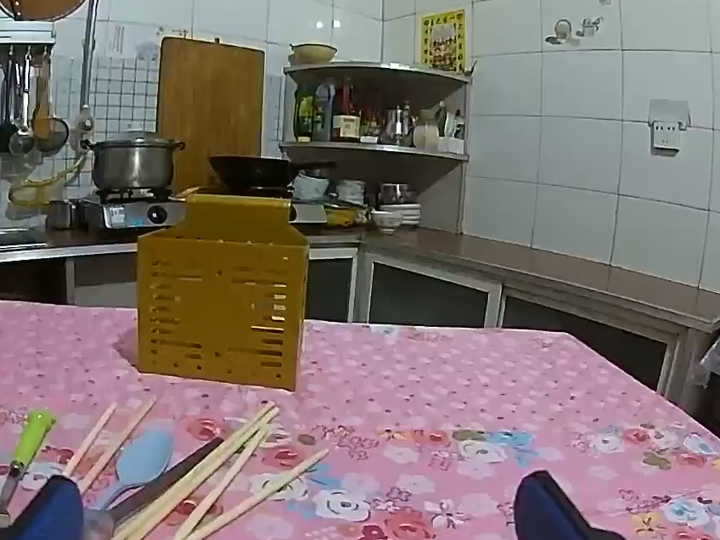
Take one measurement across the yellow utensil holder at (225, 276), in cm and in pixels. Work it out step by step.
Real span ≈ 15.2 cm
Edge pixels: (138, 283), (304, 295)
Span in pixels = sqrt((304 - 138)^2 + (295 - 283)^2) = 166 px
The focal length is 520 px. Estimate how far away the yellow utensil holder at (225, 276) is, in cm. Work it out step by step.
Depth = focal length * real span / span in pixels = 520 * 15.2 / 166 = 47.6 cm
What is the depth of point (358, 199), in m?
2.126
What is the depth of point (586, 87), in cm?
145.1
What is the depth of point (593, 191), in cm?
151.5
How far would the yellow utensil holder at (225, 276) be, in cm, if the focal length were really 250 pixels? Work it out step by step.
Depth = focal length * real span / span in pixels = 250 * 15.2 / 166 = 22.9 cm
